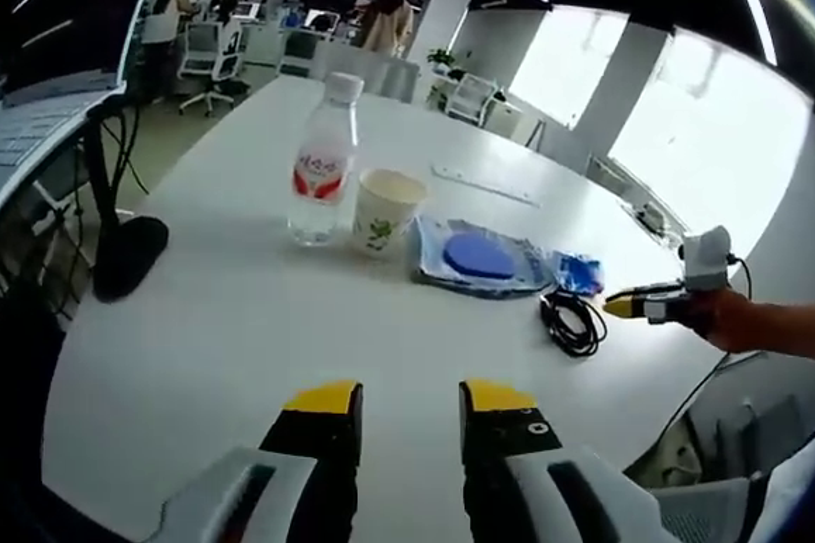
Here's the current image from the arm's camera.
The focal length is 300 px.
<question>Teleop here, how wide is the paper cup located at (379, 210) so I can set the jaws (centimeters)?</question>
<answer>approximately 6cm</answer>
<question>Length of the paper cup located at (379, 210) (longest side) (centimeters)?</question>
<answer>approximately 9cm</answer>
<question>need distance the blue disc located at (469, 252) to the paper cup located at (379, 210)
Give it in centimeters.</question>
<answer>approximately 15cm</answer>
